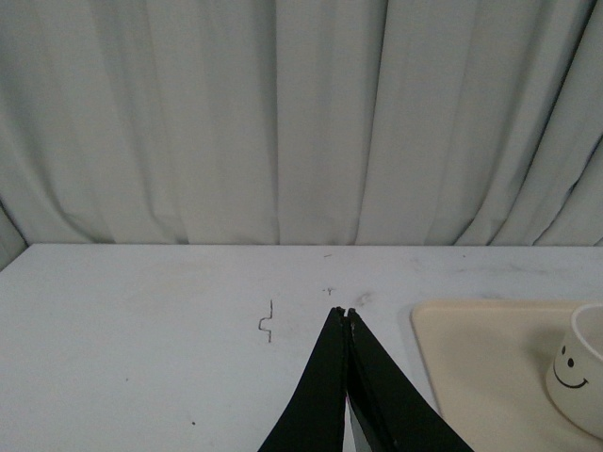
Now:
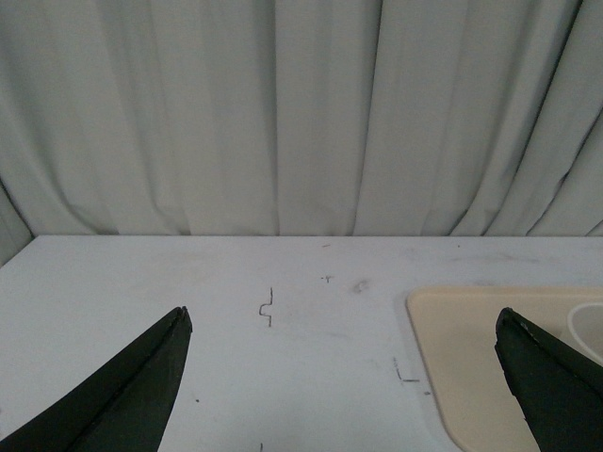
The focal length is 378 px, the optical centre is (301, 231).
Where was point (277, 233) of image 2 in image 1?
[277, 242]
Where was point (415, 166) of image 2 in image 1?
[420, 174]
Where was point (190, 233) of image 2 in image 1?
[188, 242]
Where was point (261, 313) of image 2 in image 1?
[260, 327]
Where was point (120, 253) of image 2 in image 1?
[115, 263]
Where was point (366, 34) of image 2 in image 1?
[370, 39]
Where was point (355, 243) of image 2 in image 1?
[358, 252]
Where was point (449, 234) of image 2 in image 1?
[454, 243]
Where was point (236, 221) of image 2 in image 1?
[236, 230]
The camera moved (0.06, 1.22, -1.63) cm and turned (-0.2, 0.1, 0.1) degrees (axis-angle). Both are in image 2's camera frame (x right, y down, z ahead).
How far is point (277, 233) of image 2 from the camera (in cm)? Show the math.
In image 1: (277, 242)
Lens distortion: small
With the camera's turn undone = (277, 242) rotated by (0.2, -0.1, -0.1) degrees = (276, 241)
Disparity in y = 241 - 233 = 8 px, too small to triangulate
Depth: about 60.5 cm
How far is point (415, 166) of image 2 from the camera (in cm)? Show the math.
In image 1: (420, 174)
Lens distortion: small
With the camera's turn undone = (420, 174) rotated by (0.2, -0.1, -0.1) degrees = (419, 172)
Disparity in y = 172 - 166 = 6 px, too small to triangulate
Depth: about 52.6 cm
